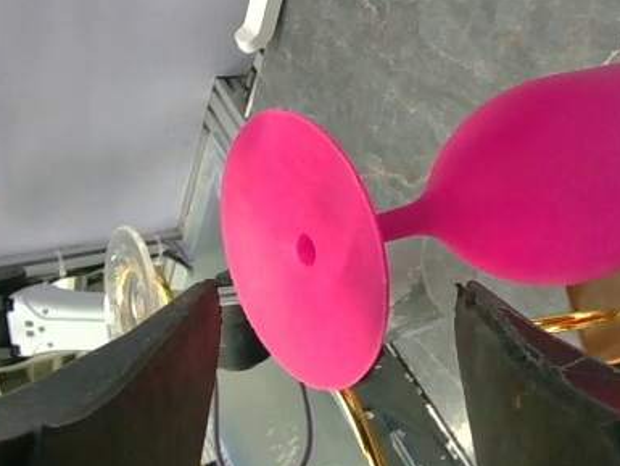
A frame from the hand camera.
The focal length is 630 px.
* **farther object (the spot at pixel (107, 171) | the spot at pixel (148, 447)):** The spot at pixel (107, 171).
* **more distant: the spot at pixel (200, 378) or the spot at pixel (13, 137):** The spot at pixel (13, 137).
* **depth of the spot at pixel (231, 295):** 57 cm.
